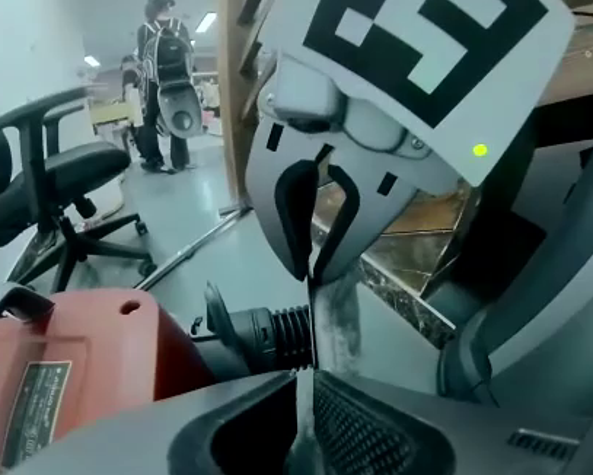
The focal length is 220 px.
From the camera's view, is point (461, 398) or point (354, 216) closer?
point (354, 216)

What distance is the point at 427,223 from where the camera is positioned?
1.658 feet

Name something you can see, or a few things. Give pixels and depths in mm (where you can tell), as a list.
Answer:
- black office chair (16,171)
- person (147,114): 1584 mm
- inlet (262,331): 141 mm

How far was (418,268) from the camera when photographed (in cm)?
55.8

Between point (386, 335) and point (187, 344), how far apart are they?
2.033 ft

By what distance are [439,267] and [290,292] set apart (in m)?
0.464

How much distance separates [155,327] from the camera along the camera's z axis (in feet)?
0.295

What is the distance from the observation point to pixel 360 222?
5.34 inches

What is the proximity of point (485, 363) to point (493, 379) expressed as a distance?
4.1cm

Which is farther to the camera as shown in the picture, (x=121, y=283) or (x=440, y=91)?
(x=121, y=283)

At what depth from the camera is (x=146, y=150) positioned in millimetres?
1812

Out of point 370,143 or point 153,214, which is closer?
point 370,143

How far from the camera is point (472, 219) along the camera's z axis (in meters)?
0.515

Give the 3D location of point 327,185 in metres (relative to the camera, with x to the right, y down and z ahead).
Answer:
(0.111, -0.192, 0.804)

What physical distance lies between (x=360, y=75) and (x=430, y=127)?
34 mm

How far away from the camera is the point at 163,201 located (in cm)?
133.2

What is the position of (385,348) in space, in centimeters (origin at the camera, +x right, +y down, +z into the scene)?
(25.3, 31.2, 54.6)

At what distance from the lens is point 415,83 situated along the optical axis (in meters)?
0.069
